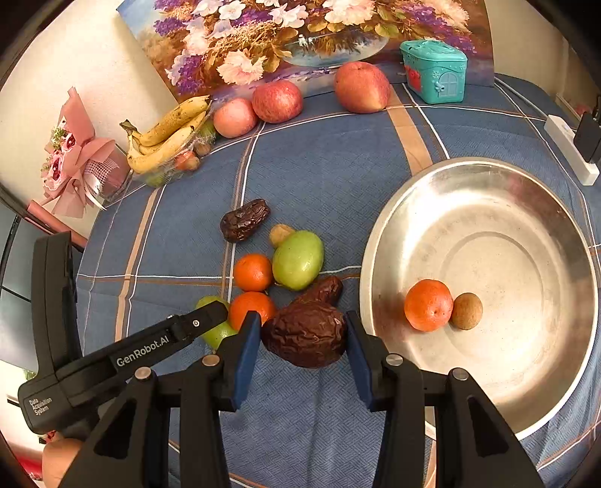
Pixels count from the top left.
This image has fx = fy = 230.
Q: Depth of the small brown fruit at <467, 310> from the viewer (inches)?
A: 5 inches
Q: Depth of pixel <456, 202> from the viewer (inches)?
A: 7 inches
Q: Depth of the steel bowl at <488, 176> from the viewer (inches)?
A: 6 inches
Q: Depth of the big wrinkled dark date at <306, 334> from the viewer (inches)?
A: 4 inches
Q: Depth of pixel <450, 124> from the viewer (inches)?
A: 8 inches
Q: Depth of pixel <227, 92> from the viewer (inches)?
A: 13 inches
